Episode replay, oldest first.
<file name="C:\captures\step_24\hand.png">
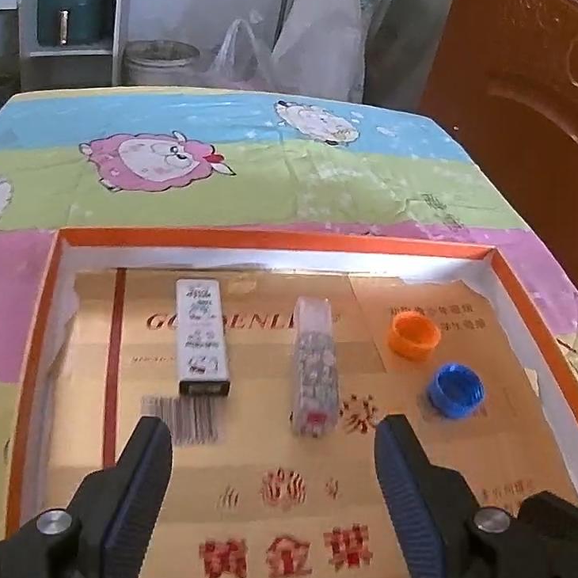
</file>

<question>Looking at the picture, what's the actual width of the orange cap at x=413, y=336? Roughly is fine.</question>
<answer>31 mm</answer>
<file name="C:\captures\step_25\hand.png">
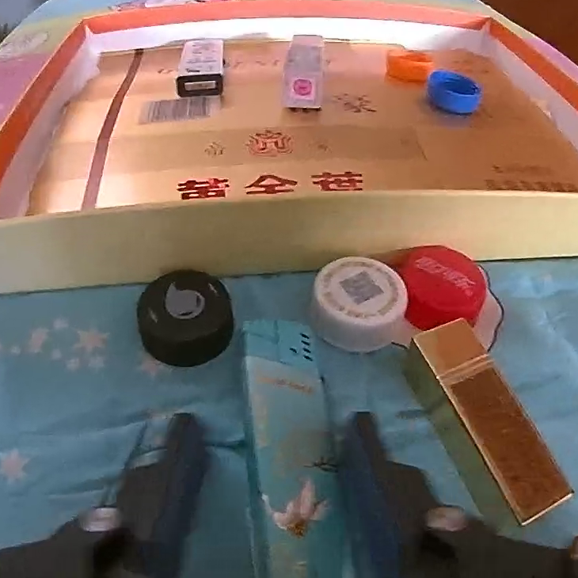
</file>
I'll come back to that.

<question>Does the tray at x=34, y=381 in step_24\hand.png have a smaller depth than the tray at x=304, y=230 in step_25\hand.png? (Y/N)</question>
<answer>N</answer>
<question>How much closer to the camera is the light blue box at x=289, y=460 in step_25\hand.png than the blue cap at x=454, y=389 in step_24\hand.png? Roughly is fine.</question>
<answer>147 mm</answer>
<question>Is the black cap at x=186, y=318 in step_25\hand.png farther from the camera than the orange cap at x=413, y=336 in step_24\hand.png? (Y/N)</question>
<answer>N</answer>
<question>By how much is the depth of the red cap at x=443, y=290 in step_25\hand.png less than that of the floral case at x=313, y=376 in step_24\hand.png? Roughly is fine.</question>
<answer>85 mm</answer>
